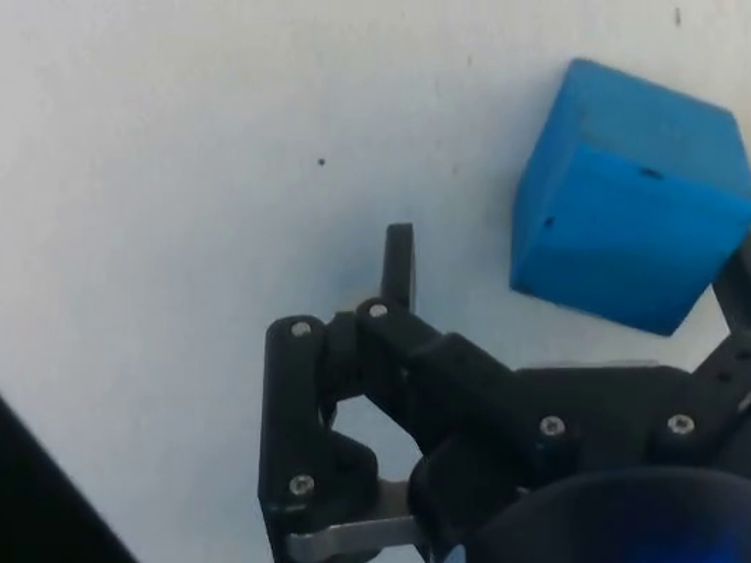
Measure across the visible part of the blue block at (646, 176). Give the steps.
Physical span ≈ 6.7 cm
Endpoints: (597, 316), (676, 92)
Span in the image = √((676 - 597)² + (316 - 92)²) = 238 px
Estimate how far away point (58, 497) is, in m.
0.42
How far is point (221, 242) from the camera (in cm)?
30.1
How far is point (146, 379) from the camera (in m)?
0.35
